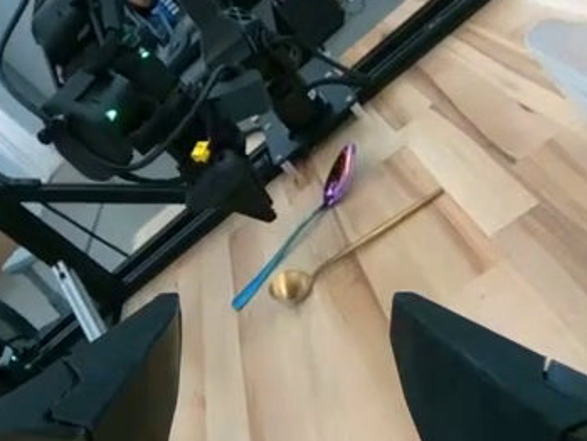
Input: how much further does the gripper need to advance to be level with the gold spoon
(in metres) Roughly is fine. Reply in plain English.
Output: Close to 0.35 meters.
